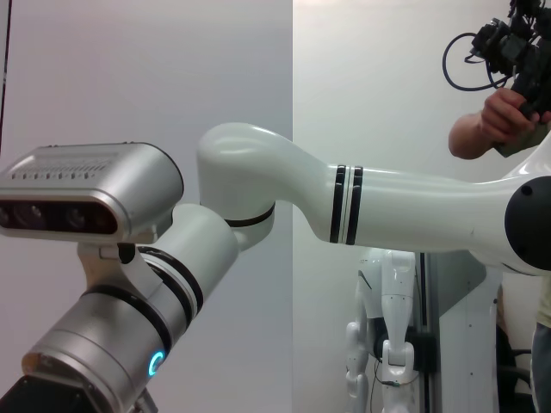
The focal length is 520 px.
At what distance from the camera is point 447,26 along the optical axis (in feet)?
8.761

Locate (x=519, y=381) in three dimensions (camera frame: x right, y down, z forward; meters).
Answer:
(1.269, 0.879, 2.687)

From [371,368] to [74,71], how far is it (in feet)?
6.443

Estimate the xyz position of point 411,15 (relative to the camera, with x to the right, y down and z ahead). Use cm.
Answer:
(72.0, -98.3, 267.5)

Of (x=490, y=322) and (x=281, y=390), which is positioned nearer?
(x=281, y=390)

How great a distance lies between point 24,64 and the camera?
29.66 inches

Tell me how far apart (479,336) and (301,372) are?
0.837m

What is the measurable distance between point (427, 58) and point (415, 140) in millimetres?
425

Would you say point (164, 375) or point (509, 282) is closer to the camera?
point (164, 375)

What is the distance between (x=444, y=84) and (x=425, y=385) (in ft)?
4.798

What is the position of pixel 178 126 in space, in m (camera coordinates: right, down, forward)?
(-0.127, -0.117, 0.737)

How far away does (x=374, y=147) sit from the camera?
2.580 meters

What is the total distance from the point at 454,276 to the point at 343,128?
3.108 ft

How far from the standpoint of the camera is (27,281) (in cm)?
69.7

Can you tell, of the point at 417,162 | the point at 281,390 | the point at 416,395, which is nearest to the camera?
the point at 281,390

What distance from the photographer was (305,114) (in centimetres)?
258.6

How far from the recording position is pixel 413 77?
2.630 meters

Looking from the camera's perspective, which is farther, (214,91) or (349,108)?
(349,108)

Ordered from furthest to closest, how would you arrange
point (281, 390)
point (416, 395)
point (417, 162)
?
point (417, 162), point (416, 395), point (281, 390)

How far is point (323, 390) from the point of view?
2.445 metres

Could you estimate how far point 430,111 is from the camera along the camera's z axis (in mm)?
2612

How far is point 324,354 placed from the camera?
8.073 feet

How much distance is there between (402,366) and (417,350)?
16.4 cm
